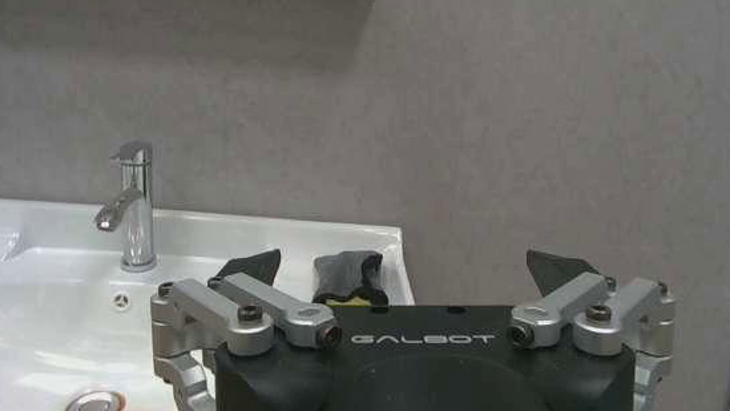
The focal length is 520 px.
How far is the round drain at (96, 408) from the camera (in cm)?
64.5
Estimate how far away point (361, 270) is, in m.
0.70
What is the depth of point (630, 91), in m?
0.85
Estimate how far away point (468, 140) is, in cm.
85.1
